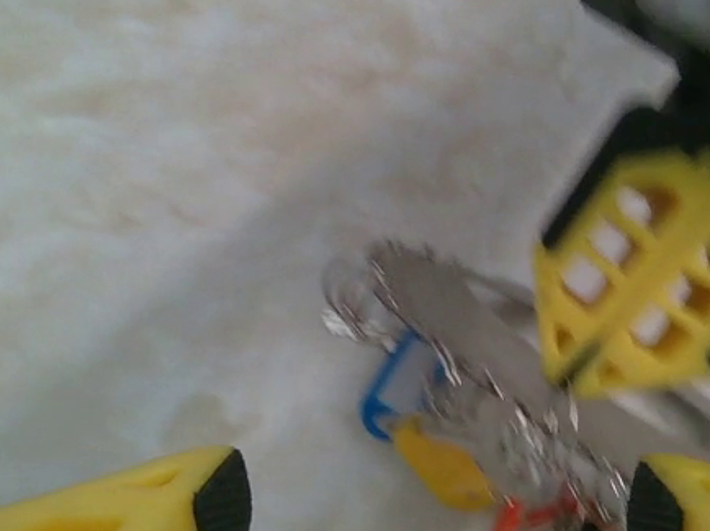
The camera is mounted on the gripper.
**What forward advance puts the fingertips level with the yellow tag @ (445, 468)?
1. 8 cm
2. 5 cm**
1

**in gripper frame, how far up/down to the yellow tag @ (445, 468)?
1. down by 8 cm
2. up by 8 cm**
1

